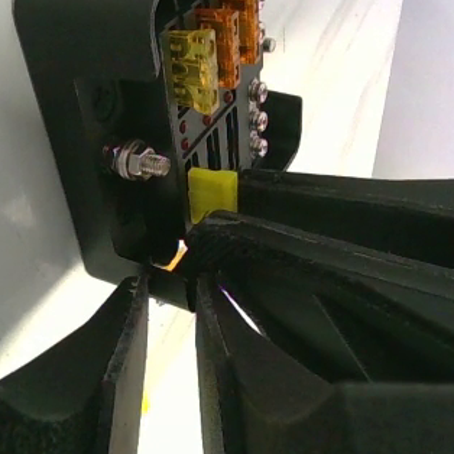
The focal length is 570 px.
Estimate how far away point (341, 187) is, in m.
0.136
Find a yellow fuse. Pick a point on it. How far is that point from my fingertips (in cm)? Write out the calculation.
Where the fingertips would meet: at (146, 281), depth ≈ 15.0 cm
Yellow fuse: at (191, 48), depth ≈ 12.1 cm
Forward = object depth - fingertip depth = 12.1 - 15.0 = -2.9 cm
Right of the fingertips ≈ 1.1 cm
Down from the fingertips ≈ -5.3 cm
Straight-line distance = √(forward² + right² + down²) = √((-2.9)² + 1.1² + (-5.3)²) = 6.1 cm
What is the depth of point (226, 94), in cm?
15.4
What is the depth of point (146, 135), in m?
0.133
